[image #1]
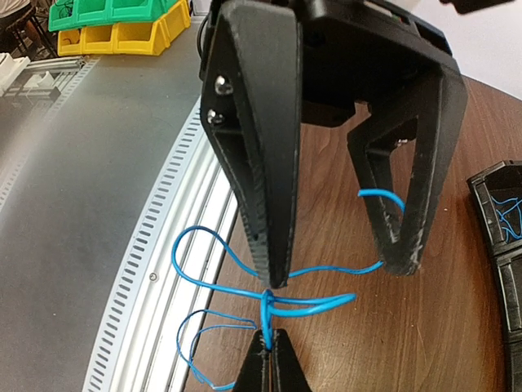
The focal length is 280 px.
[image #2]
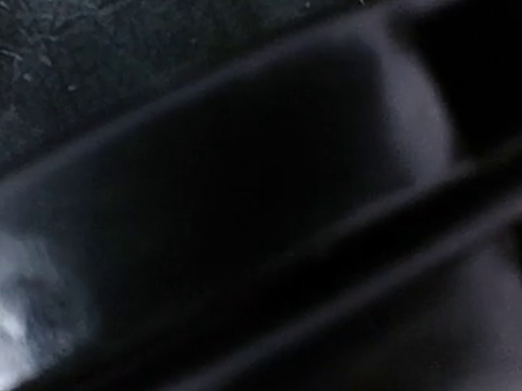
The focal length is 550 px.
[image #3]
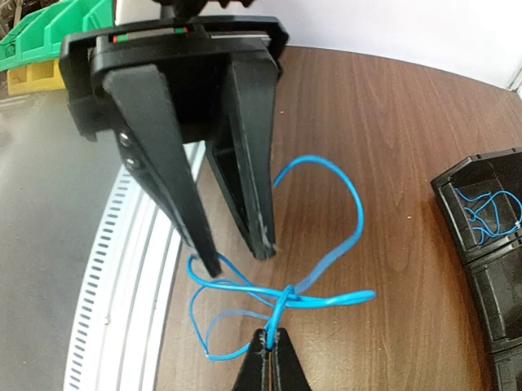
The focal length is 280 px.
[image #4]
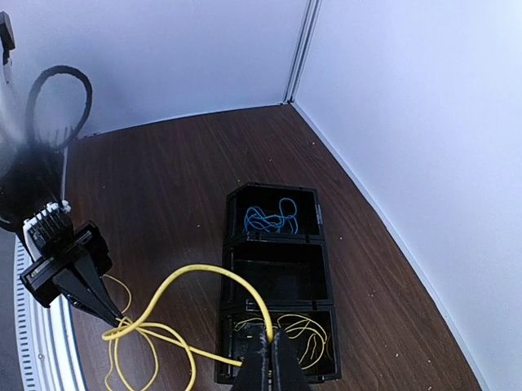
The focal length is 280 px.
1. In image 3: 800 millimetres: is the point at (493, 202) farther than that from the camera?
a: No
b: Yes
a
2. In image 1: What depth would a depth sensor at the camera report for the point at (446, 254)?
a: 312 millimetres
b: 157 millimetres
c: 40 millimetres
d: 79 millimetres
a
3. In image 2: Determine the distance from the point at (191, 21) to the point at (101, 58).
18 millimetres
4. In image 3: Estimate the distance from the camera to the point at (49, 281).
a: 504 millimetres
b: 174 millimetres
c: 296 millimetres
c
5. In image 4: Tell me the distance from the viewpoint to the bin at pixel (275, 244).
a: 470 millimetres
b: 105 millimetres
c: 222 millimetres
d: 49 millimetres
a
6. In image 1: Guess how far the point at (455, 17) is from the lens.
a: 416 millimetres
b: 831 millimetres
a
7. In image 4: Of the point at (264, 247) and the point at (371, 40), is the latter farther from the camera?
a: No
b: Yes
b
